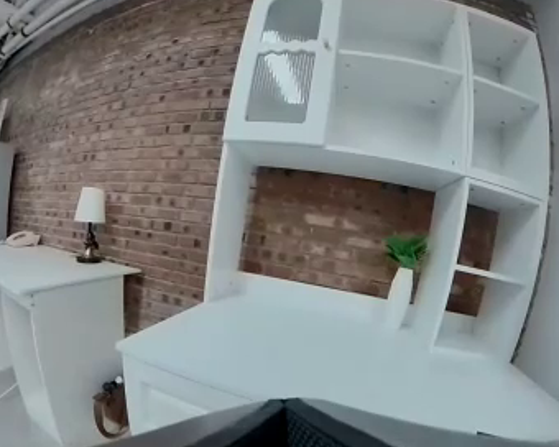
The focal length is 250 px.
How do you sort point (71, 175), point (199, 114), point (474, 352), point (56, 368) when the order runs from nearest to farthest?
point (474, 352) → point (56, 368) → point (199, 114) → point (71, 175)

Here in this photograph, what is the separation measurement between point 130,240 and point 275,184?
81.5 cm

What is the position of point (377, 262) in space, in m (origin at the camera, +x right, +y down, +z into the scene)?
(0.389, 0.144, 0.942)

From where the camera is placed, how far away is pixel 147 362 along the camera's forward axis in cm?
39.3

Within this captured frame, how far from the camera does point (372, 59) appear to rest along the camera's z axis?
2.338ft

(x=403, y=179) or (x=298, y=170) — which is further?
(x=298, y=170)

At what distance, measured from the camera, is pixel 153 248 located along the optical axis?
3.846 feet

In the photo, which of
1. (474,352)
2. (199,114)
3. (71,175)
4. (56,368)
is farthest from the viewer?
(71,175)

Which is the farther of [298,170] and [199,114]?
[199,114]

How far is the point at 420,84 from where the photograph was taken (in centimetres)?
76.0

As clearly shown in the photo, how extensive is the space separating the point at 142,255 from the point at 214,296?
639mm

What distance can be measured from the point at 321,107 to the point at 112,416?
1.49 m

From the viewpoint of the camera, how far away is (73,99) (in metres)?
1.41

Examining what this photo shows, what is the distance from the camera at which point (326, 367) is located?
46.4 centimetres

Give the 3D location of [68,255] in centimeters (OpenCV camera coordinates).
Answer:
(-122.5, 12.9, 118.8)

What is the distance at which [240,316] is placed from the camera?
0.69 metres

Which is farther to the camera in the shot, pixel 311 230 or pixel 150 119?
pixel 150 119

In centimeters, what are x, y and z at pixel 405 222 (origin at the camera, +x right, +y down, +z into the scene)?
(49.4, -1.7, 93.3)

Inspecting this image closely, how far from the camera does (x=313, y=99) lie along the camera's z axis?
70.3cm

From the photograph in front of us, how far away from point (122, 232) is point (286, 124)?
1046mm

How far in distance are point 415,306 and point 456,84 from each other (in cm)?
77.1

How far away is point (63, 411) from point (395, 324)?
53.88 inches

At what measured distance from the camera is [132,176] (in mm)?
1230
